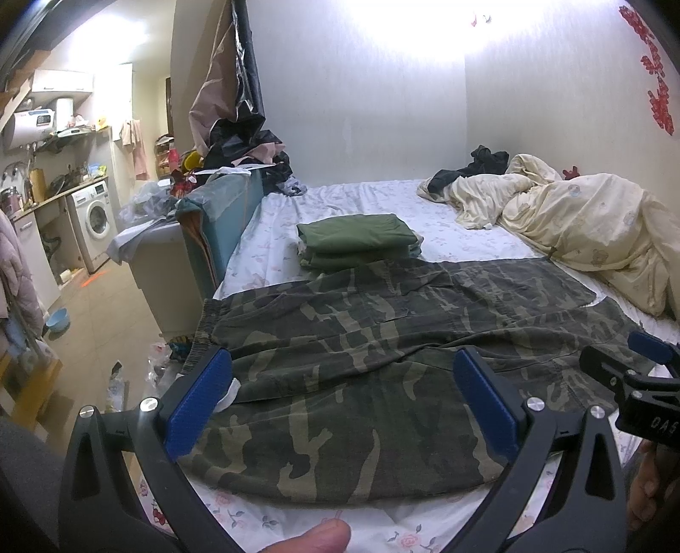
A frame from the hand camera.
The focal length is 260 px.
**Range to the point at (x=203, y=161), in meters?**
The depth is 1.014 meters.

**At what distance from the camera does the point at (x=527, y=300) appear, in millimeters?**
Its depth is about 466 millimeters.

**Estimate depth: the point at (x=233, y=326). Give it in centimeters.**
40.9 centimeters or so.

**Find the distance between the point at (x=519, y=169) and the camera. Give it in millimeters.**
It's roughly 961 millimeters from the lens.

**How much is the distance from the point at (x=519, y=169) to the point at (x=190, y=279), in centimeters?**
Close to 144.2 centimeters.

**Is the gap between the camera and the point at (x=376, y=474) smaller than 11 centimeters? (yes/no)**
no

